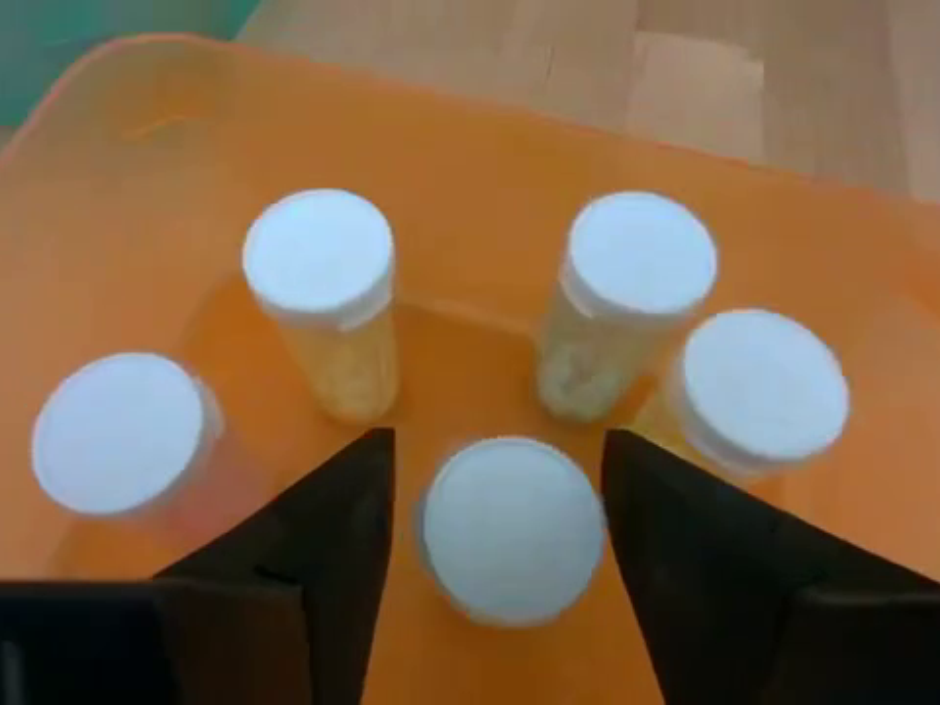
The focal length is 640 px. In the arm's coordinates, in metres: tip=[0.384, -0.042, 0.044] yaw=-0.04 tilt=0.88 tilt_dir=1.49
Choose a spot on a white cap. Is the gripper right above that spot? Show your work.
White cap: pixel (510, 521)
Where the gripper would land: (498, 469)
Offset right in the image ≈ 0.000 m
Offset up in the image ≈ -0.013 m
Image right, in the arm's axes = (cos(yaw), sin(yaw)) = (cos(-0.04), sin(-0.04)) = (0.999, -0.040)
Image up, in the arm's axes = (-sin(yaw), cos(yaw)) = (0.040, 0.999)
Move = offset right · image right + offset up · image up = 0.000 · (0.999, -0.040) + (-0.013) · (0.040, 0.999) = (-0.001, -0.013) m
New position = tip + move = (0.384, -0.042) + (-0.001, -0.013) = (0.383, -0.055) m
Length of the move = √((-0.001)² + (-0.013)²) = 0.013 m
Lined up (within 0.02 m)? 0.013 < 0.02, so yes
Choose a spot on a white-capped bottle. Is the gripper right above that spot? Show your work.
White-capped bottle: pixel (745, 412)
Where the gripper would land: (498, 469)
Offset right in the image ≈ 0.037 m
Offset up in the image ≈ 0.003 m
Image right, in the arm's axes = (cos(yaw), sin(yaw)) = (cos(-0.04), sin(-0.04)) = (0.999, -0.040)
Image up, in the arm's axes = (-sin(yaw), cos(yaw)) = (0.040, 0.999)
Move = offset right · image right + offset up · image up = 0.037 · (0.999, -0.040) + 0.003 · (0.040, 0.999) = (0.037, 0.002) m
New position = tip + move = (0.384, -0.042) + (0.037, 0.002) = (0.421, -0.040) m
Length of the move = √(0.037² + 0.002²) = 0.037 m
Lined up (within 0.02 m)? 0.037 ≥ 0.02, so no
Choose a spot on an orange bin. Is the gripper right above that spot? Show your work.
Orange bin: pixel (75, 271)
Where the gripper would land: (498, 469)
Offset right in the image ≈ -0.111 m
Offset up in the image ≈ 0.073 m
Image right, in the arm's axes = (cos(yaw), sin(yaw)) = (cos(-0.04), sin(-0.04)) = (0.999, -0.040)
Image up, in the arm's axes = (-sin(yaw), cos(yaw)) = (0.040, 0.999)
Move = offset right · image right + offset up · image up = -0.111 · (0.999, -0.040) + 0.073 · (0.040, 0.999) = (-0.108, 0.077) m
New position = tip + move = (0.384, -0.042) + (-0.108, 0.077) = (0.276, 0.035) m
Length of the move = √((-0.108)² + 0.077²) = 0.133 m
Lined up (within 0.02 m)? 0.133 ≥ 0.02, so no
